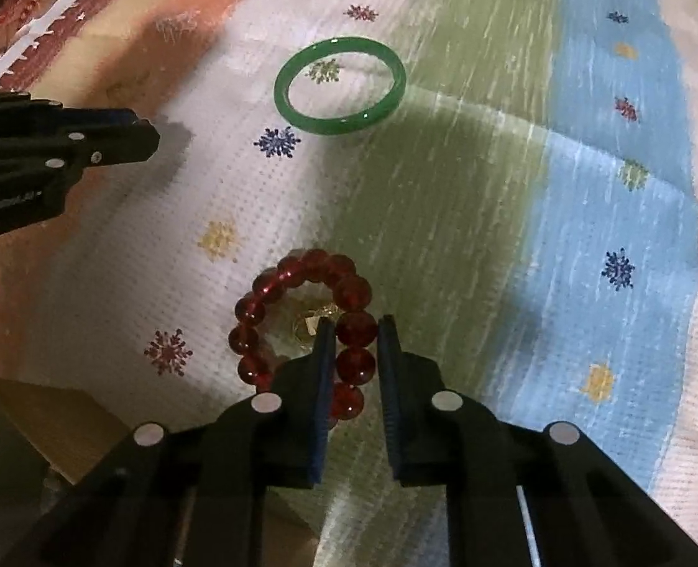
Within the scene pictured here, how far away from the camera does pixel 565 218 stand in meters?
0.167

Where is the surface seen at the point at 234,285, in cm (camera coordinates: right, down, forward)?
(-5.2, 0.2, 16.9)

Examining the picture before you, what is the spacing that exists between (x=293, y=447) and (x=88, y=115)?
173 millimetres

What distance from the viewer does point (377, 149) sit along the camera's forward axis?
0.181 meters

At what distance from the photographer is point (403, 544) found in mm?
137

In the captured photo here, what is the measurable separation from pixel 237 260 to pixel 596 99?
23.2 centimetres

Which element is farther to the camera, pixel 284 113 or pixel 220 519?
pixel 284 113

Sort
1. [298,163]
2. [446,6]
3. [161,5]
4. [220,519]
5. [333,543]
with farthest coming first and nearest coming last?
[161,5]
[446,6]
[298,163]
[333,543]
[220,519]

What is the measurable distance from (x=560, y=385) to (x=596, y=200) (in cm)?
9.8

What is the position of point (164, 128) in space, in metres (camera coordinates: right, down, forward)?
(-0.110, -0.089, 0.193)

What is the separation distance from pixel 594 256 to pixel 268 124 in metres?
0.183

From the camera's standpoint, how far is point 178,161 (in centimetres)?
18.6

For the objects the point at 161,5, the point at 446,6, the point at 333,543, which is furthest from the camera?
the point at 161,5

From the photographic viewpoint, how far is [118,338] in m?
0.163

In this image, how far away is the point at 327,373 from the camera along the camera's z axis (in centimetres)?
9.5

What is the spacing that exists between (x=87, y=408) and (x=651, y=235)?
0.999ft

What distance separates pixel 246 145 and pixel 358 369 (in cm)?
13.2

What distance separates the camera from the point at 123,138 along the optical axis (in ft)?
0.451

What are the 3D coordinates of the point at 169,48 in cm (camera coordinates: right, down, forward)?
(-13.0, -16.2, 21.1)

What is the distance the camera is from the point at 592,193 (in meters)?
0.169

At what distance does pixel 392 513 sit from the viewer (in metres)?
0.142

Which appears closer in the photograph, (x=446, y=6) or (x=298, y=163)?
(x=298, y=163)
